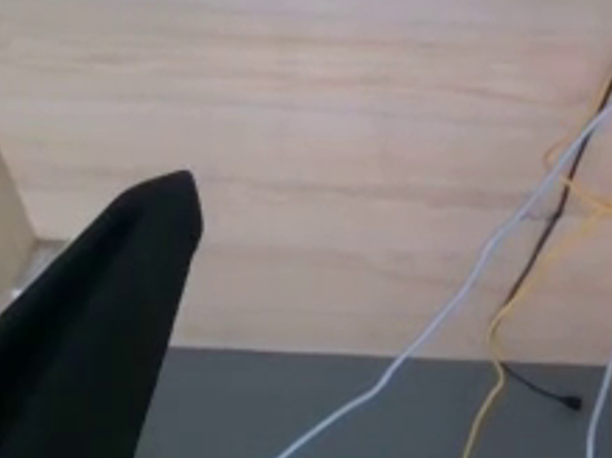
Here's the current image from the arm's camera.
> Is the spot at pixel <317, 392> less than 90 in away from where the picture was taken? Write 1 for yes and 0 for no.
1
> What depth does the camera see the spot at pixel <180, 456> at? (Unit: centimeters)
about 125.5 cm
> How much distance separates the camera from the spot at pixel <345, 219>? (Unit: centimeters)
about 113.2 cm
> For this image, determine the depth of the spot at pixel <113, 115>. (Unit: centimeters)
about 108.5 cm
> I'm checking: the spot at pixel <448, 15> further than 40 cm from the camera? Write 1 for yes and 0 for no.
1
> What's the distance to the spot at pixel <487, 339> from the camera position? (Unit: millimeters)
about 1244 mm
